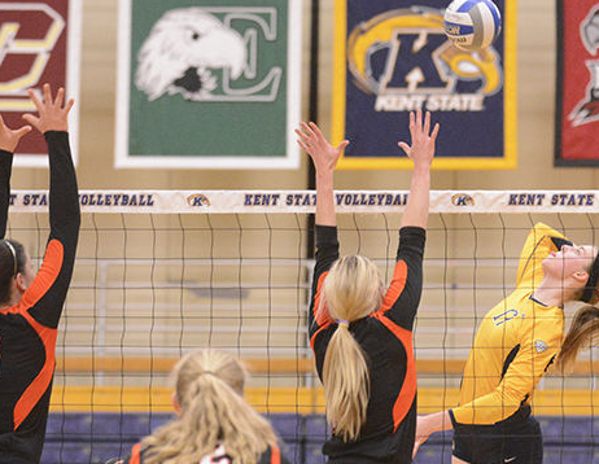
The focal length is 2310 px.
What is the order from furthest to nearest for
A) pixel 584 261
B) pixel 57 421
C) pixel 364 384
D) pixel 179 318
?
1. pixel 179 318
2. pixel 57 421
3. pixel 584 261
4. pixel 364 384

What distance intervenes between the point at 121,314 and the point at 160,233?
6.43 feet

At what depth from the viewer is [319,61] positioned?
2796cm

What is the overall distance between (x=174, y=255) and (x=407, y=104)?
420 centimetres

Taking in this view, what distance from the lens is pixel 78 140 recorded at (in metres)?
27.4

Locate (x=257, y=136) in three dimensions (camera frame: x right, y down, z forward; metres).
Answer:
(-0.45, -1.03, 24.88)

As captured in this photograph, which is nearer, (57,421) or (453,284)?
(57,421)

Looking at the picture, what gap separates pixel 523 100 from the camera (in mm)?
27849

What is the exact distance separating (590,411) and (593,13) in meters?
4.79

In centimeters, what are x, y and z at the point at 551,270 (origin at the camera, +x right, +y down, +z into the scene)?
(134, 20, 1225)

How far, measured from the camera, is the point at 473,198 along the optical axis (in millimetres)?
11934

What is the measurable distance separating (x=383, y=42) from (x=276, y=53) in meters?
1.16

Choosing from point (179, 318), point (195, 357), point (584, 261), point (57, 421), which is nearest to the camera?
point (195, 357)

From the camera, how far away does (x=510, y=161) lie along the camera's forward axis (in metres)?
24.4

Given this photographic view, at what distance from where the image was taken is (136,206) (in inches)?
471

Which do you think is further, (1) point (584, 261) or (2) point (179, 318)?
(2) point (179, 318)

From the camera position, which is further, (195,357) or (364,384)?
(364,384)

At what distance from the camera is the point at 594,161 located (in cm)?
2475

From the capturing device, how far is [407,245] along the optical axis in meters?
9.33

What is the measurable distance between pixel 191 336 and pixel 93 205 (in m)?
14.2

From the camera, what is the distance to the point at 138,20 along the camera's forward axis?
83.5ft

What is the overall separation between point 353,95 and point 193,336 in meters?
3.48

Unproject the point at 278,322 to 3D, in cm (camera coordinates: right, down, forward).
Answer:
(-25, 104, 2662)
